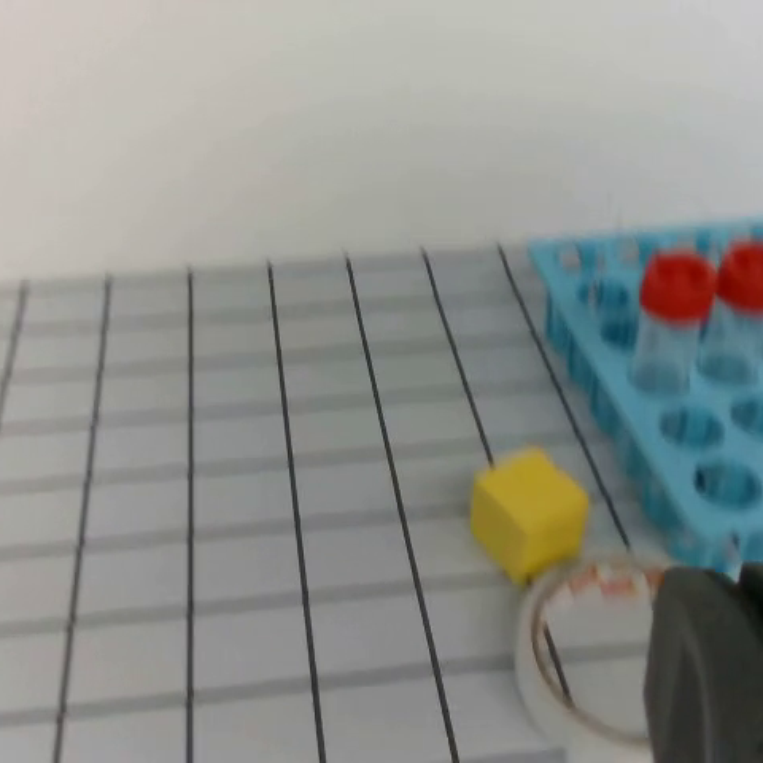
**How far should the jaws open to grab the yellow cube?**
5.2 centimetres, roughly.

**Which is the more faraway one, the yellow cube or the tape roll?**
I think the yellow cube.

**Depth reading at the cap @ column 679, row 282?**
41.7 centimetres, roughly.

